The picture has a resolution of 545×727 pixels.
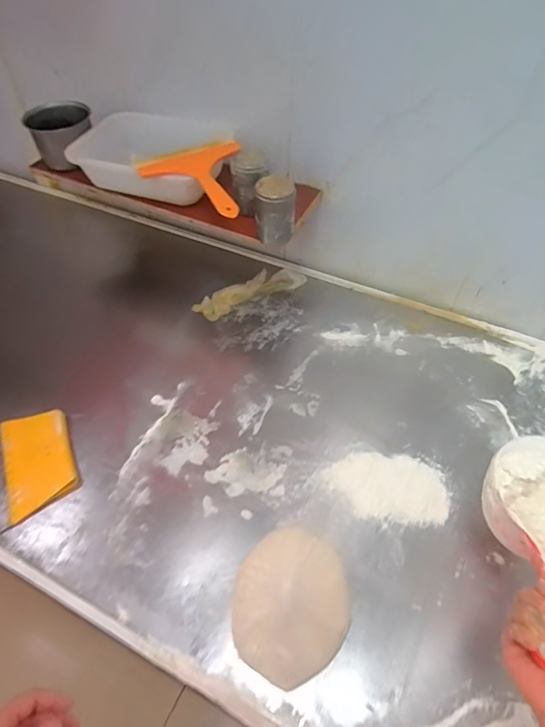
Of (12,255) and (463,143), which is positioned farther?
(12,255)

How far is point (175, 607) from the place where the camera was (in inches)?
23.97

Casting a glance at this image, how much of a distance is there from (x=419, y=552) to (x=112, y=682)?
3.518 ft

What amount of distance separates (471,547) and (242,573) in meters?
0.339

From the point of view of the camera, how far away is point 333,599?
57.3 centimetres

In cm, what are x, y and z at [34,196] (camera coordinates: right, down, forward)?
(-72.2, -50.8, 136.0)

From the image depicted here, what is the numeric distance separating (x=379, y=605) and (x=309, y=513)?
15.7 cm

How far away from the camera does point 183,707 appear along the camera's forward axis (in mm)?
1231

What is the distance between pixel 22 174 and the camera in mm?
1351

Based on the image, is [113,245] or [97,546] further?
[113,245]

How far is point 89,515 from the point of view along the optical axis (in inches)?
27.17

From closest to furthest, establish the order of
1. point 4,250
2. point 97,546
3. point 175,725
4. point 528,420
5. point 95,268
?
point 97,546 < point 528,420 < point 175,725 < point 4,250 < point 95,268

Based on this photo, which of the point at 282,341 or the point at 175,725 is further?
the point at 175,725

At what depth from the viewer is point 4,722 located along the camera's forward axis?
397mm

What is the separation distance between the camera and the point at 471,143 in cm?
82.8

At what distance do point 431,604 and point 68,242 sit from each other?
1407 mm

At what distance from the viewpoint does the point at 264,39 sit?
90.3 cm

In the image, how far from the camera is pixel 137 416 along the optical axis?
0.810 m

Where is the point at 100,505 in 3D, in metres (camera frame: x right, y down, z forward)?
(-0.268, 0.222, 0.700)

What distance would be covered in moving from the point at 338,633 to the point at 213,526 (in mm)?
227

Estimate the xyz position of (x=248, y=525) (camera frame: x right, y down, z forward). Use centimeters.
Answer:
(-3.6, 24.7, 68.2)

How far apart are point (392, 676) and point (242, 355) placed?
575 millimetres

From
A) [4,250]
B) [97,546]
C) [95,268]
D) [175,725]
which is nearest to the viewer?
[97,546]
